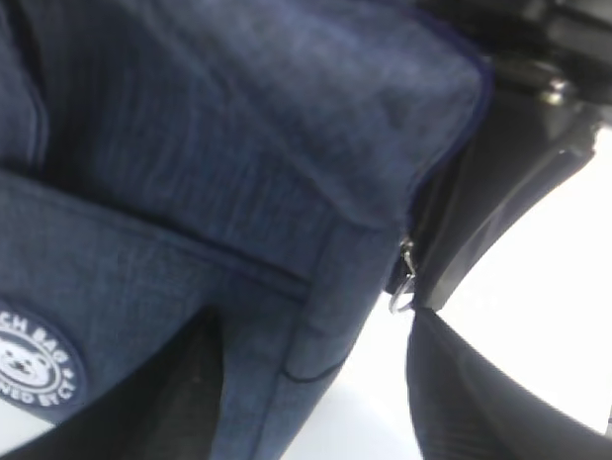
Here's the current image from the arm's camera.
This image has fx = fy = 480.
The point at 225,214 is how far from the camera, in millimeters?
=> about 109 mm
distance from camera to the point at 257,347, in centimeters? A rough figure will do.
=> about 12 cm
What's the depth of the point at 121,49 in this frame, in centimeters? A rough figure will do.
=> about 10 cm
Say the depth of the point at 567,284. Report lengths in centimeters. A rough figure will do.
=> about 25 cm
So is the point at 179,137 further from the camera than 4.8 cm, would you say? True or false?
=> true
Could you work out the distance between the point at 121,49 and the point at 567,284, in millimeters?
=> about 235 mm
